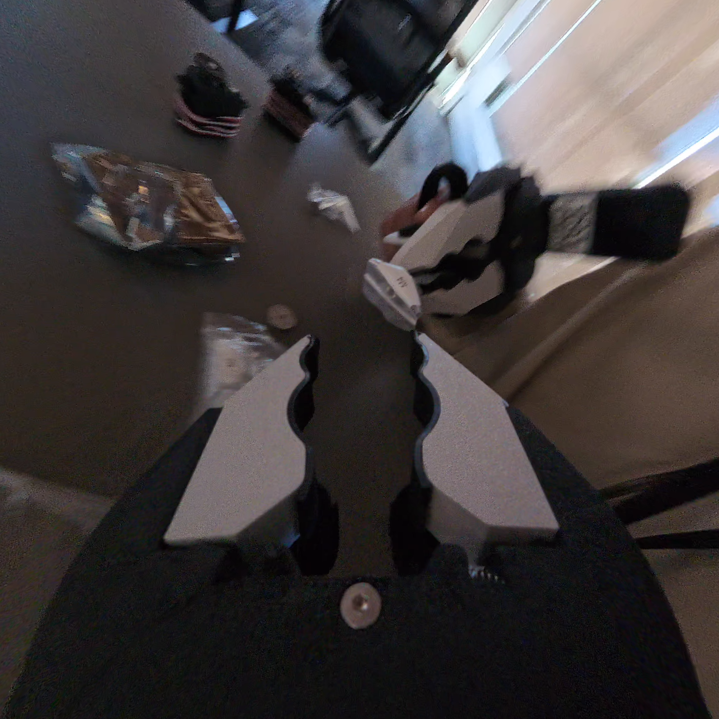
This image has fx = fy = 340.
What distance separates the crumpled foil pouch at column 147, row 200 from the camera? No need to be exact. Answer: 19 cm
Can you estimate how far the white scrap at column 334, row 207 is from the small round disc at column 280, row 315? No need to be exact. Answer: 16 cm
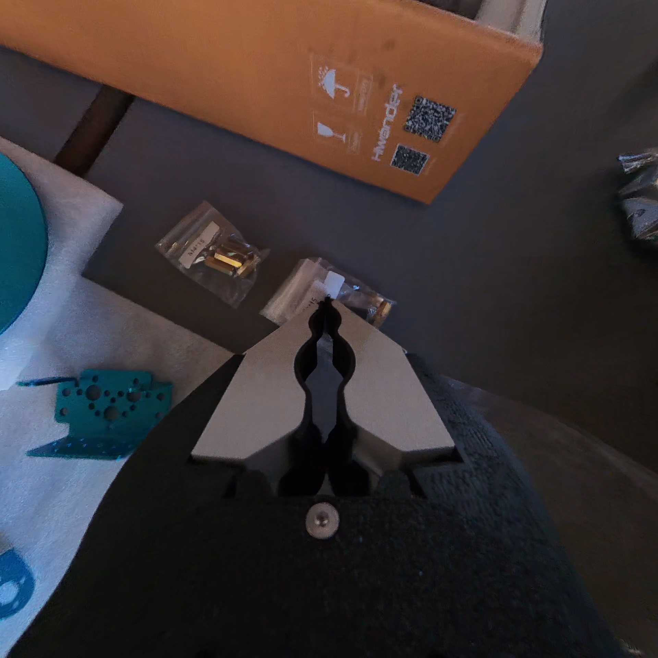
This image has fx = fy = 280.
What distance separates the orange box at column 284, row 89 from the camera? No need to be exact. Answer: 12 cm
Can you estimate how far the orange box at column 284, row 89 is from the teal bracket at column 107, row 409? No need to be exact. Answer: 18 cm
